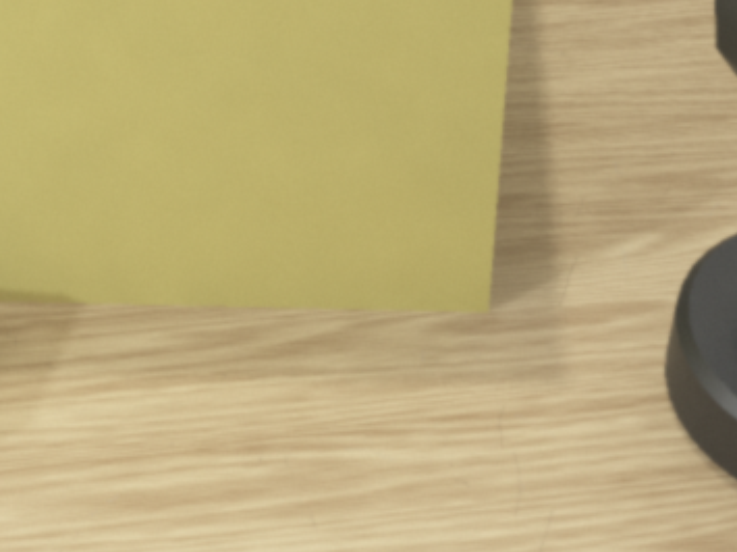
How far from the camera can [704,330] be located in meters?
0.469

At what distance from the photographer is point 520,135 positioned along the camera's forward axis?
23.55 inches

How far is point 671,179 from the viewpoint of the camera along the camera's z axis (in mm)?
578

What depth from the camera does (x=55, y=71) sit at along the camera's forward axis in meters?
0.456

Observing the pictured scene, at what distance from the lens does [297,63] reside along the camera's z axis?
0.448 metres
